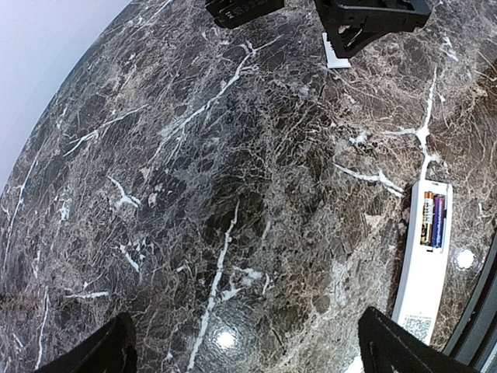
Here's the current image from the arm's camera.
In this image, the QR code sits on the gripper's right.
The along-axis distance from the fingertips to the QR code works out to 1.5 inches.
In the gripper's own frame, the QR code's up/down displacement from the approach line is 3.0 inches down.
